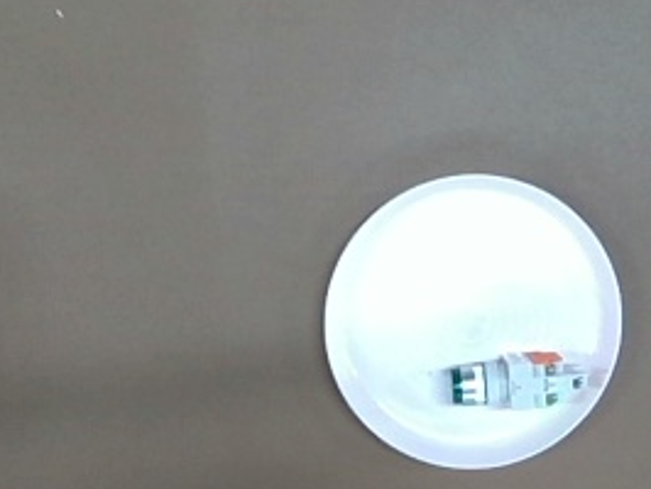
Q1. How far does the point at (453, 45) lie from the point of view of this shot, in centimetres? Round it.
A1. Approximately 60 centimetres

Q2. Quick sanity check: the point at (360, 460) more than 41 centimetres out from the camera?
A2. Yes

Q3. In this picture, how far from the camera is the point at (294, 116), in centimetres? Round it.
A3. Approximately 61 centimetres

Q4. The point at (294, 116) and the point at (84, 150): distance, in centimetres? Round it.
A4. Approximately 14 centimetres

Q5. The point at (3, 421): less than 81 centimetres from camera?
A5. Yes

Q6. I want to know how far the point at (515, 446) is from the camera. In centimetres, please. Round it.
A6. Approximately 59 centimetres

Q7. Please tell me the depth of the point at (644, 470) as seen from the camera. In centimetres, please. Round it.
A7. Approximately 60 centimetres

